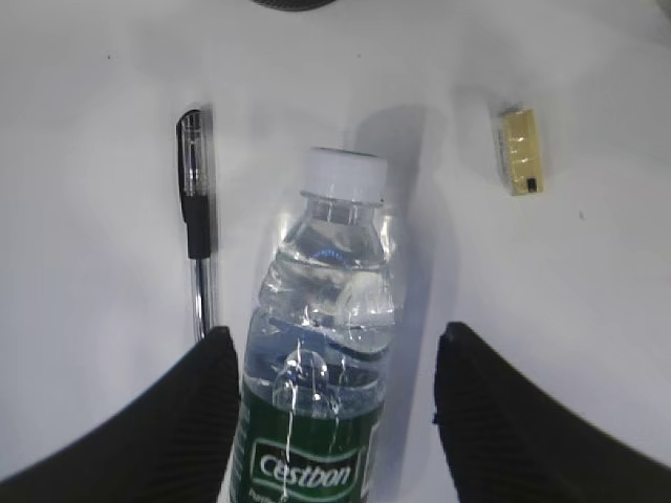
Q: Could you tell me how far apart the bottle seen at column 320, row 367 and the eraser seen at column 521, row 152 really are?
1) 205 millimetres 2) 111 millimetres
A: 2)
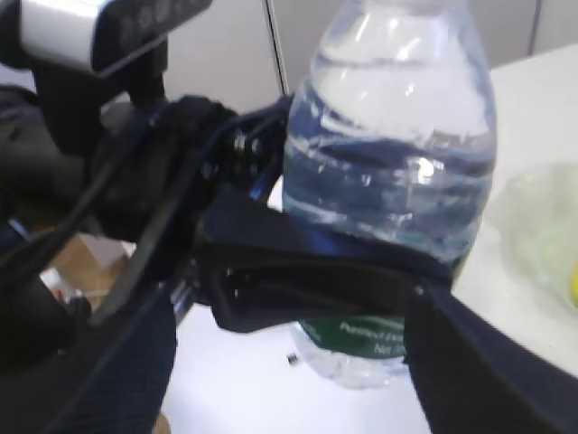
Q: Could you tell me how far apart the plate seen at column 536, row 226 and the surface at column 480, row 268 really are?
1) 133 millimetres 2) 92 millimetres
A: 2)
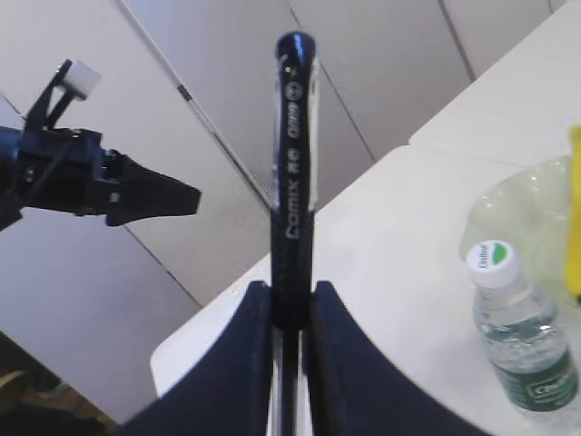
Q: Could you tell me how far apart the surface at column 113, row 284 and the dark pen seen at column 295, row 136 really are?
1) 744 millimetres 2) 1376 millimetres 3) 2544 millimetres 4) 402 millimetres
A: 2)
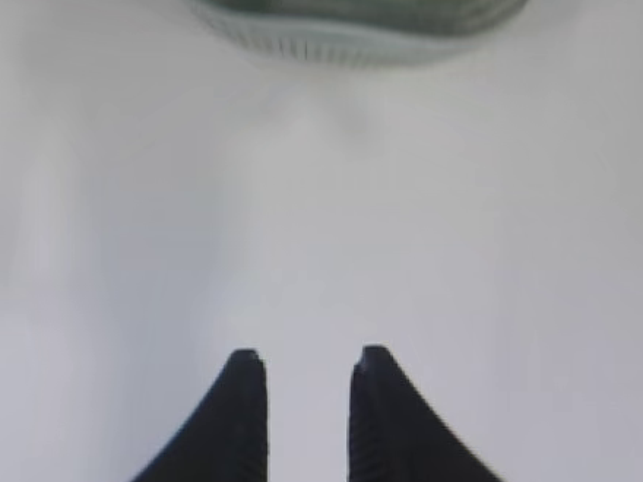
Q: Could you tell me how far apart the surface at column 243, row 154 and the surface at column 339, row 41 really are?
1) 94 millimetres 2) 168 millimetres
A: 1)
